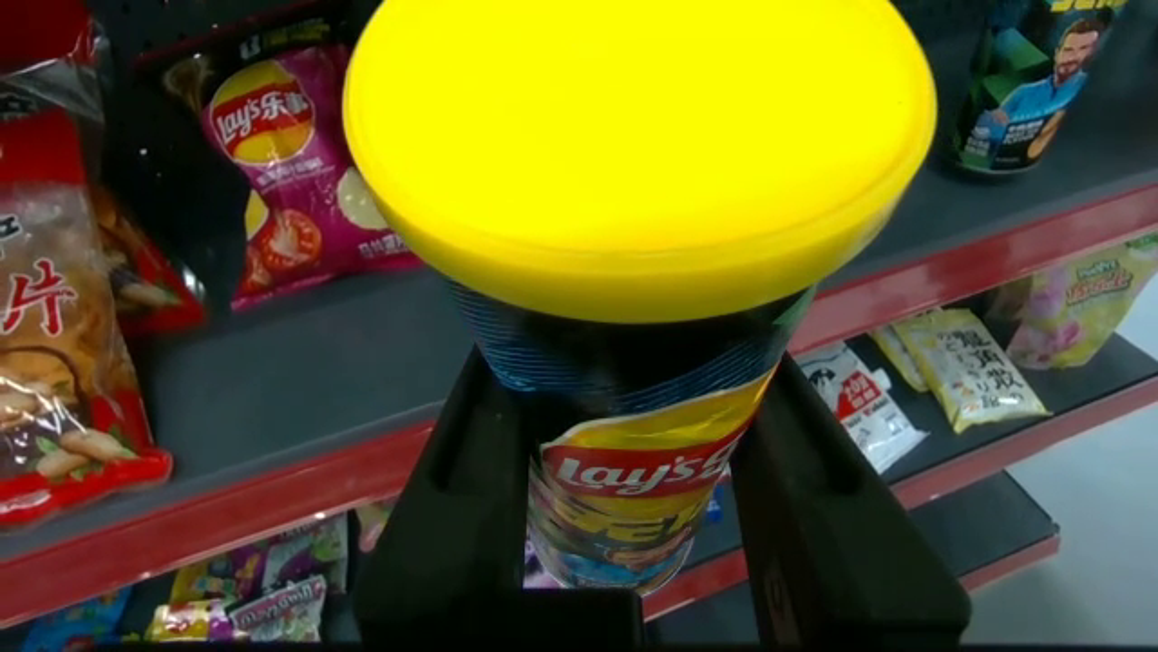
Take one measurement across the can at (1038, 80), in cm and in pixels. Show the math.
True size ~ 7.0 cm
Opposite edges: (978, 50), (1073, 98)
Size in the image = sqrt((1073 - 978)**2 + (98 - 50)**2) = 106 px
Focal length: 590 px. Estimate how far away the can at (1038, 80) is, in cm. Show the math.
Depth = focal length * true size / size in the image = 590 * 7.0 / 106 = 39.0 cm
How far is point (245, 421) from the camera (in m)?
0.373
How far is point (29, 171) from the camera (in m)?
0.384
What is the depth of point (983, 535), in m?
1.091
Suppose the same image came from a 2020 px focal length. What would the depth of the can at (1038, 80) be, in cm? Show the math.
Depth = focal length * true size / size in the image = 2020 * 7.0 / 106 = 133.4 cm
